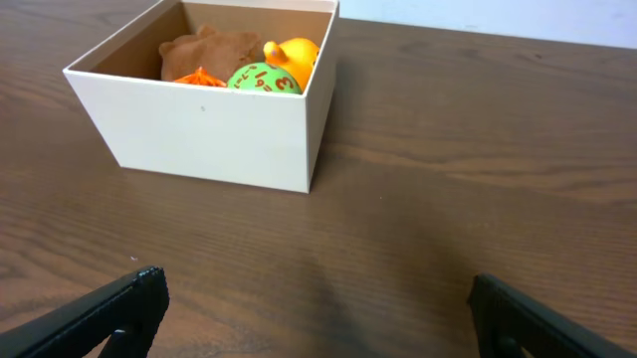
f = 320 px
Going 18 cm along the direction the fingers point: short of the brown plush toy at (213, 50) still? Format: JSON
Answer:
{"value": true}
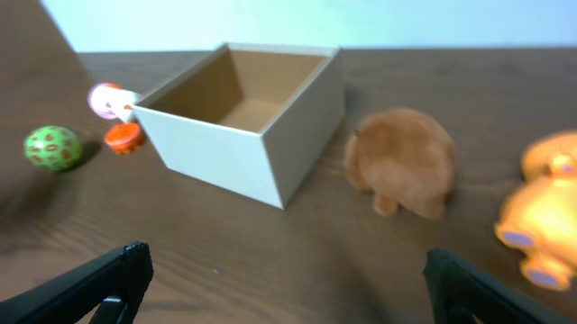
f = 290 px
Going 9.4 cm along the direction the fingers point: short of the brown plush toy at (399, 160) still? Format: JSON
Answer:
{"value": true}
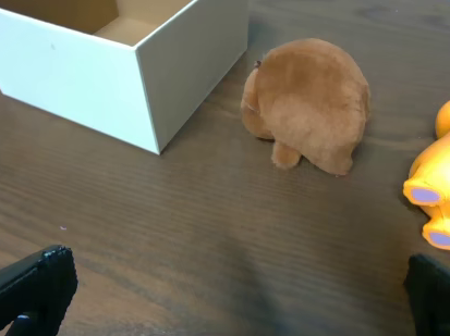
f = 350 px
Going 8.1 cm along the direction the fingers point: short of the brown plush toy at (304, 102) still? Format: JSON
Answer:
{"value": true}
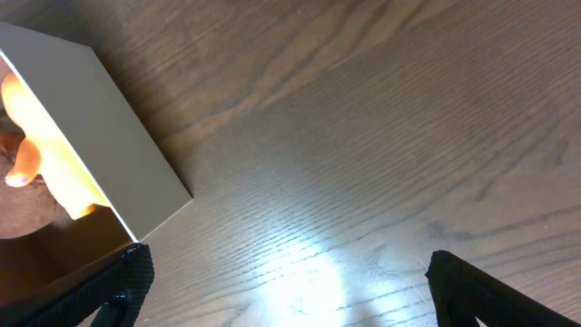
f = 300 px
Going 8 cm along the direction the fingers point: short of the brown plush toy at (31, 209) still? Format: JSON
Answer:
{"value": true}
